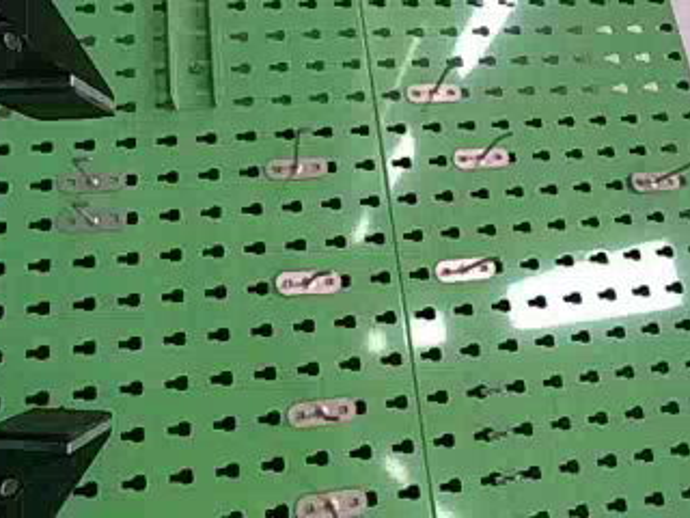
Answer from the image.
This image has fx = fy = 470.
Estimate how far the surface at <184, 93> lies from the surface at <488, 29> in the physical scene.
approx. 46.6 centimetres
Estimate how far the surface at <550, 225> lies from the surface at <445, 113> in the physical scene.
approx. 22.2 centimetres
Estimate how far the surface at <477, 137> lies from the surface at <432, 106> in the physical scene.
approx. 7.8 centimetres
